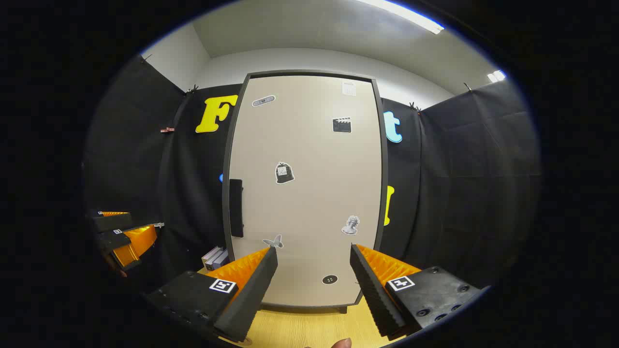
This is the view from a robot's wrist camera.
Depth-wise, of the surface at (420, 261) and the cabinet door located at (304, 189), the nearer is the cabinet door located at (304, 189).
Comparing how far the stickers located at (285, 173) and the surface at (405, 98) are from the camera, the nearer is the stickers located at (285, 173).
The surface at (412, 272) has a depth from the camera of 2.7 inches.
